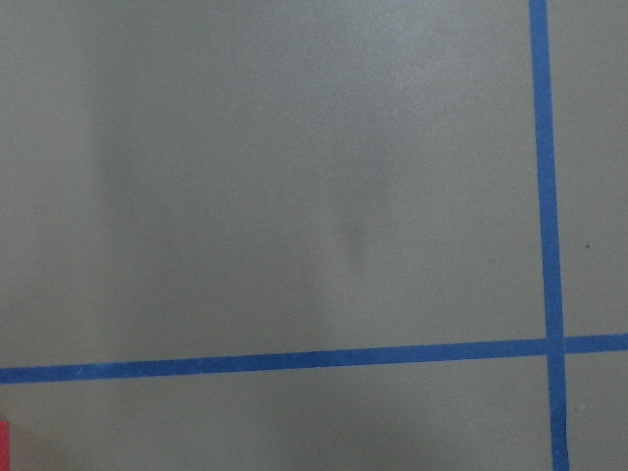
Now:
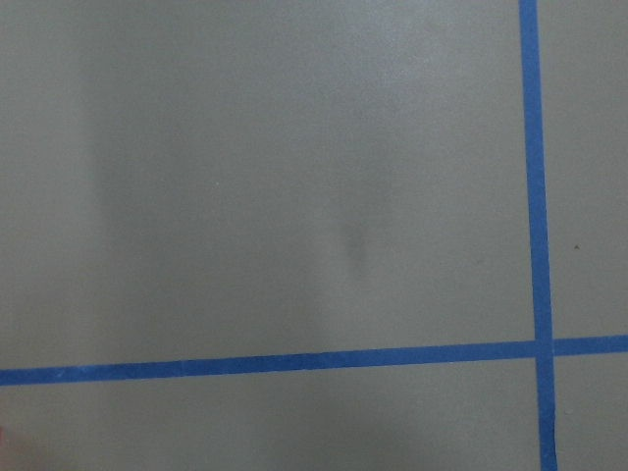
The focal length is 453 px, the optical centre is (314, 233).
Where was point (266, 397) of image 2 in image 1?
[281, 395]
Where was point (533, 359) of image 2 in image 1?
[544, 357]
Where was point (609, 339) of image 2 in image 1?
[620, 336]
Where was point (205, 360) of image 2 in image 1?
[221, 358]
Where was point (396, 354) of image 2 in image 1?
[409, 352]
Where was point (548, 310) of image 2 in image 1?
[559, 308]
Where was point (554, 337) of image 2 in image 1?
[566, 335]
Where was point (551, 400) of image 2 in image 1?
[563, 398]
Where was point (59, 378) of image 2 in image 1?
[77, 375]
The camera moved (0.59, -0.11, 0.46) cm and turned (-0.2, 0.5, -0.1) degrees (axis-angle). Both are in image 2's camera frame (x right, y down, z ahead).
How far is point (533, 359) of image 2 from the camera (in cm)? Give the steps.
In image 1: (544, 357)
Lens distortion: small
With the camera's turn undone = (544, 357) rotated by (0.2, -0.5, 0.1) degrees = (539, 355)
Disparity in x = 539 - 533 = 6 px, too small to triangulate
Depth by eye ~ 26.3 cm
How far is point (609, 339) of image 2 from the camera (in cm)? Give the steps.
In image 1: (620, 336)
Lens distortion: small
With the camera's turn undone = (620, 336) rotated by (0.2, -0.5, 0.1) degrees = (614, 334)
Disparity in x = 614 - 609 = 5 px, too small to triangulate
Depth by eye ~ 26.1 cm
